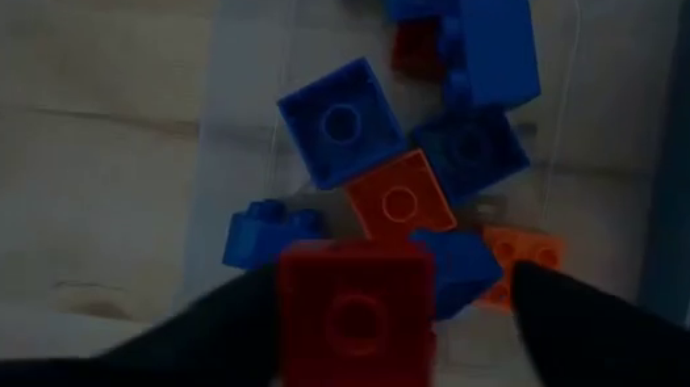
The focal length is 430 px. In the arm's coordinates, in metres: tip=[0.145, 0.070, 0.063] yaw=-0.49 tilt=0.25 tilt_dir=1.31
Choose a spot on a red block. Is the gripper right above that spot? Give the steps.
Red block: pixel (356, 320)
Spot straight below the gripper: (407, 270)
Offset right in the picture ≈ -0.010 m
Offset up in the picture ≈ -0.002 m
Picture right, in the arm's axes = (cos(yaw), sin(yaw)) = (cos(-0.49), sin(-0.49)) = (0.882, -0.471)
Picture up, in the arm's axes = (-sin(yaw), cos(yaw)) = (0.471, 0.882)
Move = offset right × picture right + offset up × picture up = -0.010 × (0.882, -0.471) + (-0.002) × (0.471, 0.882) = (-0.010, 0.003) m
Goal = tip + move = (0.145, 0.070) + (-0.010, 0.003) = (0.135, 0.073) m
Length of the move = √((-0.010)² + 0.003²) = 0.010 m
Lined up (within 0.02 m)? 0.010 < 0.02, so yes
